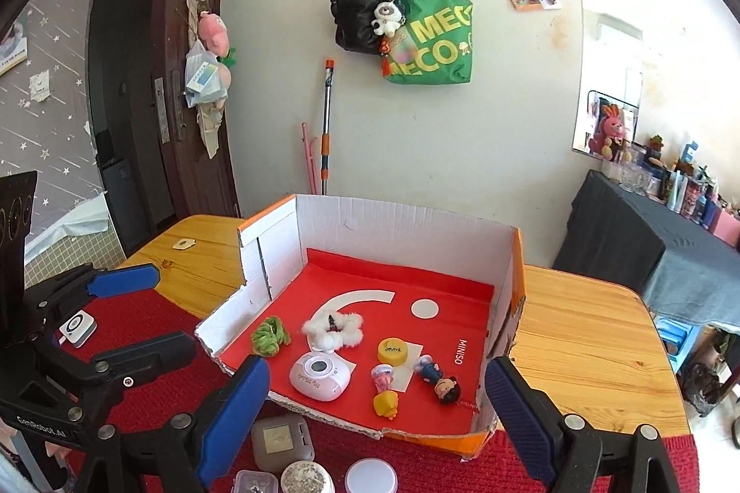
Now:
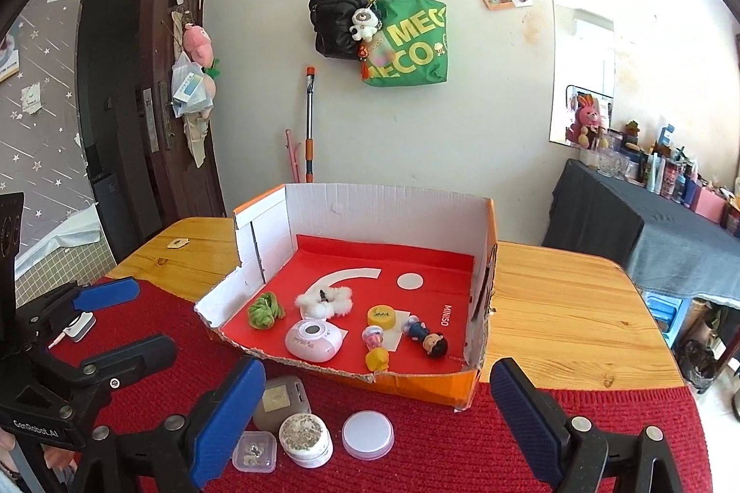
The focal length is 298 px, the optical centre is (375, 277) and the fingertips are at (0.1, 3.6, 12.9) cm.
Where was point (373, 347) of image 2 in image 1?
[382, 389]
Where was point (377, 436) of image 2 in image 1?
[381, 486]
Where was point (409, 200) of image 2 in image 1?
[429, 221]
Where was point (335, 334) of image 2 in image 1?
[343, 372]
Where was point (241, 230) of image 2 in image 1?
[246, 247]
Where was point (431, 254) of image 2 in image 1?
[449, 280]
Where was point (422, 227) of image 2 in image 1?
[441, 250]
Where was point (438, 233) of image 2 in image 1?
[458, 258]
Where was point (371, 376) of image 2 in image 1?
[379, 433]
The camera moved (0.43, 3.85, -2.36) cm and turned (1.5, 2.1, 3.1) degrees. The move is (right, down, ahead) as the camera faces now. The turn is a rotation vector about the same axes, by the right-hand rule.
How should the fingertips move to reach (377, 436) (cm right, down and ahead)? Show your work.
Match in image 1: (381, 486)
Lens distortion: too large to triangulate
Estimated depth ≈ 19.6 cm
Right of the camera ≈ 0.2 cm
Down from the camera ≈ 11.7 cm
Offset = (right, down, depth) − fingertips = (0.2, 11.7, 19.6) − (0.1, 3.6, 12.9) = (0.1, 8.1, 6.7) cm
Between the fingers? no
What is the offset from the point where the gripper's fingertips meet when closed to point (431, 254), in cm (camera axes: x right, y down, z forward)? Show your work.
Match in image 1: (449, 280)
Lens distortion: small
Corrected for the turn = (449, 280) rotated by (-1.5, -2.1, -3.1) degrees = (438, 284)
Disparity in y = 284 − 254 = 30 px
Pixels from centre = 284 − 277 = 7 px
Depth = (focal length × move down − pixels from centre × move ahead) / disparity = (298 × 3.85 − 7 × (-2.36)) / 30 = (1147.3 − (-16.52)) / 30 = 1163.82 / 30 = 38.8 cm
Right of the camera = (x − centre x) × depth / focal length = (431 − 375) × 38.8 / 298 = 7.3 cm
Down from the camera = (y − centre y) × depth / focal length = (254 − 277) × 38.8 / 298 = -3.0 cm
Offset = (right, down, depth) − fingertips = (7.3, -3.0, 38.8) − (0.1, 3.6, 12.9) = (7.2, -6.6, 25.9) cm
Between the fingers? no
